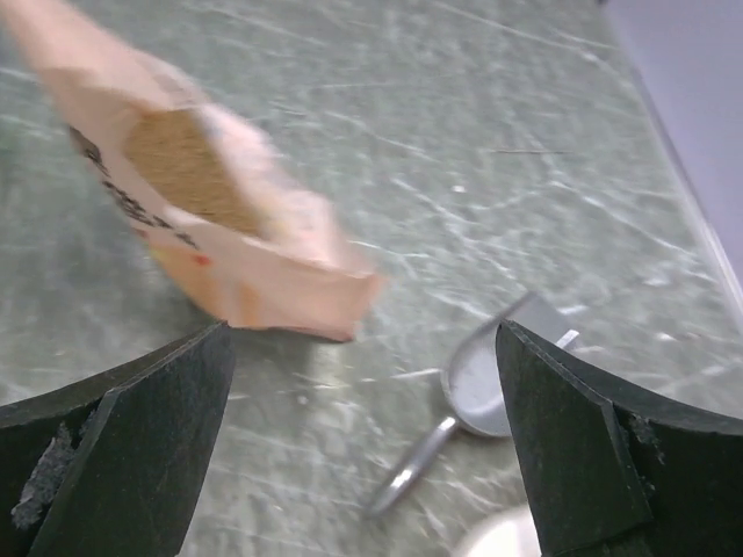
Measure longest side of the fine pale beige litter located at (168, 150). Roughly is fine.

5 cm

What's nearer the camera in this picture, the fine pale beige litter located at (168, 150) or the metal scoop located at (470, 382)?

the fine pale beige litter

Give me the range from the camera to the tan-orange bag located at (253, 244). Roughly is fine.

20 cm

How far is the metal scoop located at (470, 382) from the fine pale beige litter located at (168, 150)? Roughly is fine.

30 cm

